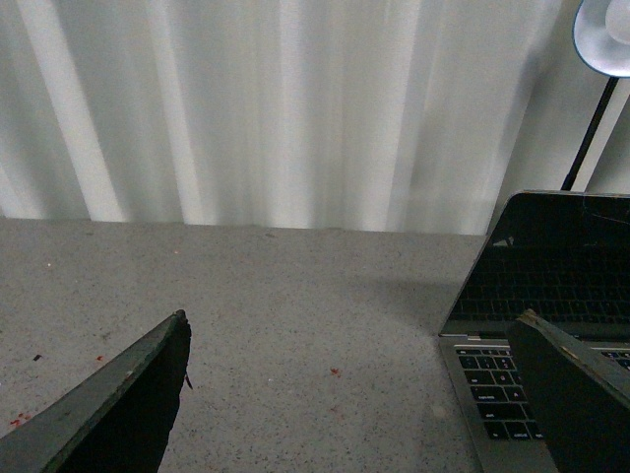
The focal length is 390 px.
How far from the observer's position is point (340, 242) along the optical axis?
1.964 ft

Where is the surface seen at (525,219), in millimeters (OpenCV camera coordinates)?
(163, -18, 303)

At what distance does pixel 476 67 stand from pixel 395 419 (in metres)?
0.44

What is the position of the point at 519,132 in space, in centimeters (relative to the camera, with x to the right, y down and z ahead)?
(29.2, -15.7, 55.7)

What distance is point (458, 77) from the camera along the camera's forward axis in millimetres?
521

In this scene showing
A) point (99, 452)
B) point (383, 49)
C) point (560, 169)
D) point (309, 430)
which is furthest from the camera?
point (560, 169)

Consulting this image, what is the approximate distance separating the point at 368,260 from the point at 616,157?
392mm

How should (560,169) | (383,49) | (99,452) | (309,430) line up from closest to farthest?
(99,452) → (309,430) → (383,49) → (560,169)

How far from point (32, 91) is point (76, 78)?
0.09 meters

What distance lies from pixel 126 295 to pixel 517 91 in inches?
22.28

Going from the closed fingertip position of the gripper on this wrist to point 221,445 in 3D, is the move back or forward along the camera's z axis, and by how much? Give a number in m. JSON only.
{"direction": "forward", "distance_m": 0.220}

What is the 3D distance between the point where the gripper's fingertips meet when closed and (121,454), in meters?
0.06

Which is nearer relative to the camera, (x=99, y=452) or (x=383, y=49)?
(x=99, y=452)

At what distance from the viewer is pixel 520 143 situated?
22.51 inches

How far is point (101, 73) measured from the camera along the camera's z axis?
51.7 centimetres

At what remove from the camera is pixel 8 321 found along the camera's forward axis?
433 mm

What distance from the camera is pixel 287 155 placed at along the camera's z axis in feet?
1.84

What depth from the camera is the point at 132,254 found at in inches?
21.76

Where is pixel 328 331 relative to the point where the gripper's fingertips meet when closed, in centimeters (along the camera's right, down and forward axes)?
(0.6, 7.8, 33.7)

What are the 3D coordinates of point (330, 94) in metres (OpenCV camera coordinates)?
(0.021, -0.202, 0.534)

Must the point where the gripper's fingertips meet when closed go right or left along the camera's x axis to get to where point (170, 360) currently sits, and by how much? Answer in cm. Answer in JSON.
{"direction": "left", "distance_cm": 4.1}

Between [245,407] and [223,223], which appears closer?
[245,407]

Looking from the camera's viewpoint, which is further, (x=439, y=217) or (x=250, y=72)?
(x=439, y=217)

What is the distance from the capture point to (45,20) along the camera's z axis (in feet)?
1.54

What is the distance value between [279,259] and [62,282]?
0.28 metres

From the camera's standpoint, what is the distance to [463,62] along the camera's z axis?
510 millimetres

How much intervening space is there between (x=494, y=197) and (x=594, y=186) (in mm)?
150
